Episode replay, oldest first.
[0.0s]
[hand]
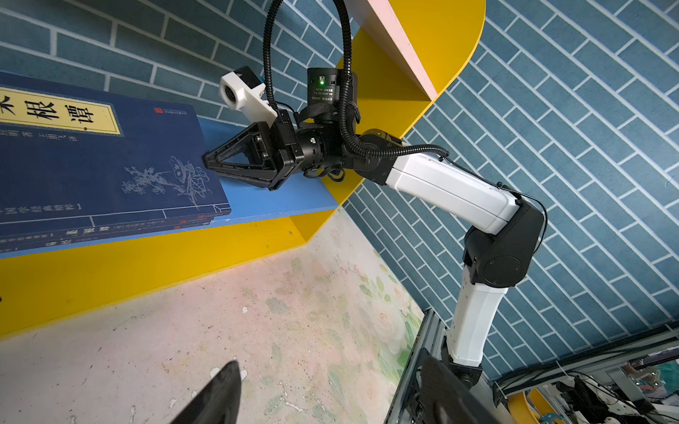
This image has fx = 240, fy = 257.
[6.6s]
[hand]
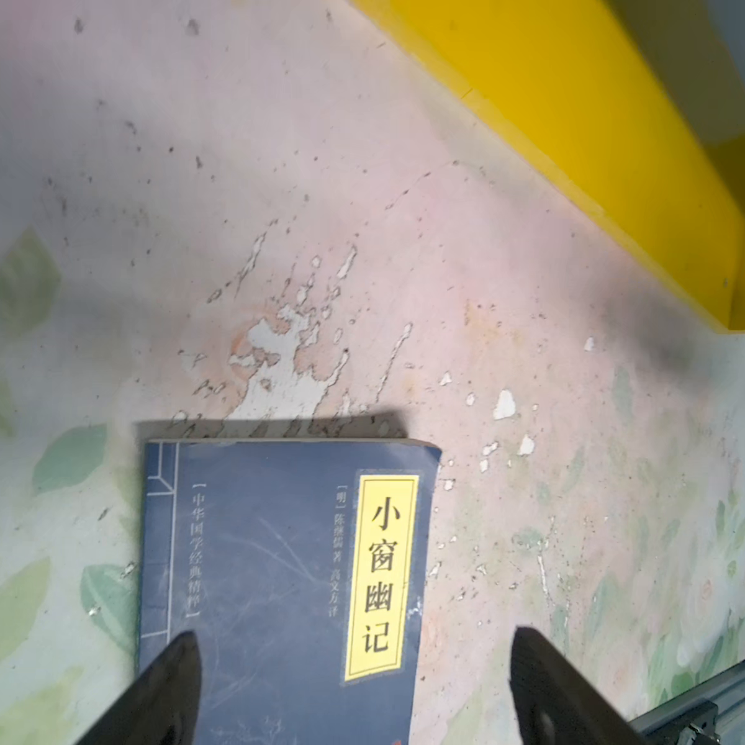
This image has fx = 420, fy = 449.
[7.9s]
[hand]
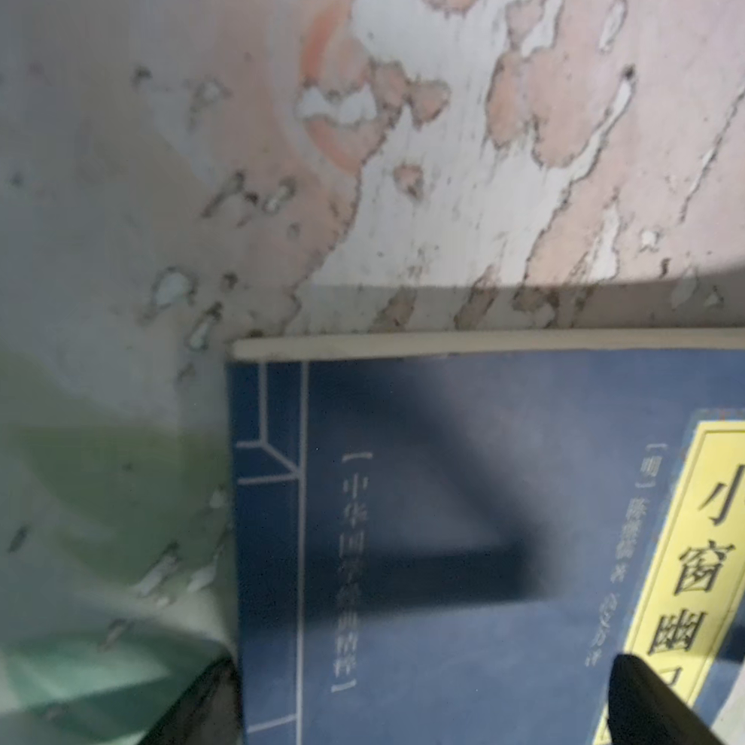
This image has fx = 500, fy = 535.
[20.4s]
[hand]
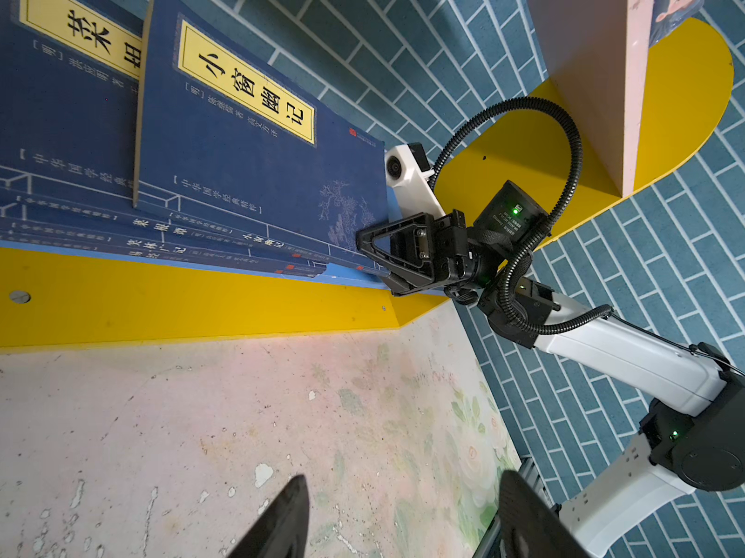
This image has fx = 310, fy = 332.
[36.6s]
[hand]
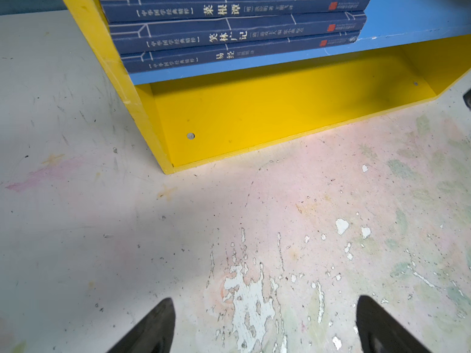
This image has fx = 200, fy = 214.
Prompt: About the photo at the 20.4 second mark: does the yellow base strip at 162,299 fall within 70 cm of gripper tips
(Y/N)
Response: Y

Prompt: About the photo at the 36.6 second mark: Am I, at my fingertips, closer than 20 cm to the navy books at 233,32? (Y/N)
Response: Y

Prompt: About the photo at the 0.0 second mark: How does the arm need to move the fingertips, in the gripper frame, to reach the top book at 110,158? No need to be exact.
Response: It needs 20 cm left, 5 cm up and 16 cm forward.

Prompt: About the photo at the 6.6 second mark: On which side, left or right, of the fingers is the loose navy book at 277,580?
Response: Confirmed: left.

